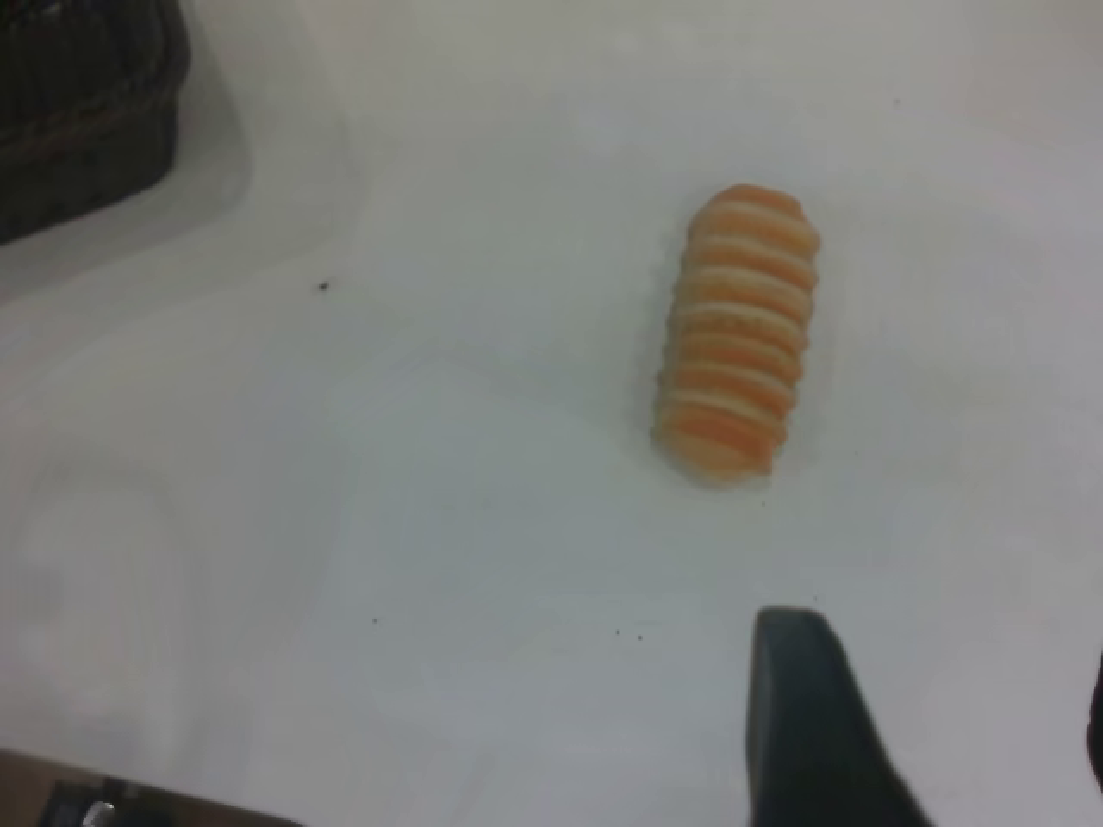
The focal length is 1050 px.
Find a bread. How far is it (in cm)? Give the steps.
Position in the image: (740, 333)
Edges: (668, 323), (806, 346)
Span in pixels = sqrt((806 - 668)^2 + (346 - 323)^2) = 140 px
Real span: about 6.5 cm
Distance = focal length * real span / span in pixels = 1050 * 6.5 / 140 = 48.8 cm
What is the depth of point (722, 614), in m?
0.473
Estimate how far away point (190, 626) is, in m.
0.480
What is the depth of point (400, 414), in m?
0.515
